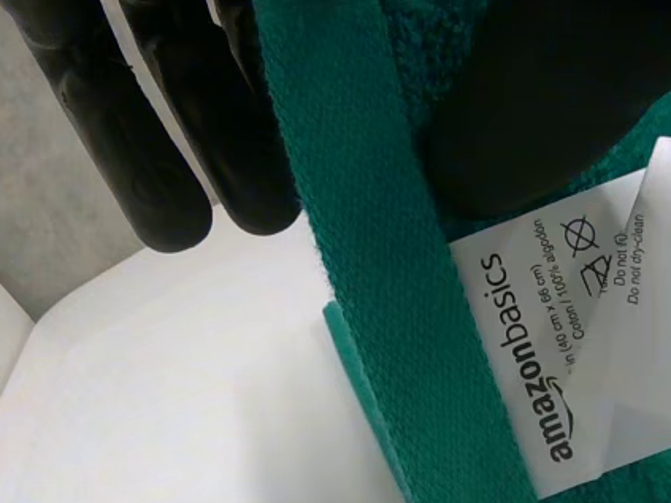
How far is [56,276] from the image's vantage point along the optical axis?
660 millimetres

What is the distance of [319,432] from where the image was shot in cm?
27.4

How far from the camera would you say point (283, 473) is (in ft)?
0.87

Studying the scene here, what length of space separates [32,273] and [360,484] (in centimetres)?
53.5

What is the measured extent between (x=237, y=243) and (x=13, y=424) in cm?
21.9

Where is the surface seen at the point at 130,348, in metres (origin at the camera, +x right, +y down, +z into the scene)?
(-0.151, 0.071, 0.460)

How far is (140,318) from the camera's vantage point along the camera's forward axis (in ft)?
1.65

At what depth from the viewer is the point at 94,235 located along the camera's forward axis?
654 millimetres

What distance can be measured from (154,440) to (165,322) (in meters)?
0.14

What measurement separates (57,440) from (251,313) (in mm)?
146

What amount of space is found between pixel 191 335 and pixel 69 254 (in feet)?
0.97

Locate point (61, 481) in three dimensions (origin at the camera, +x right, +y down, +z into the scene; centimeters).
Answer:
(-15.6, 13.1, 35.4)

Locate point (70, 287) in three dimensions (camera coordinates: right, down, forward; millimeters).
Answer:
(-284, 39, 666)

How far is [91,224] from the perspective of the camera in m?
0.65

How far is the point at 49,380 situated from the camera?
1.617ft

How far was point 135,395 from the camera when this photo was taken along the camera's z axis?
1.290 ft

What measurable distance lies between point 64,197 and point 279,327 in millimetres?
370

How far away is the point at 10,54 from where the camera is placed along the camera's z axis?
1.890ft
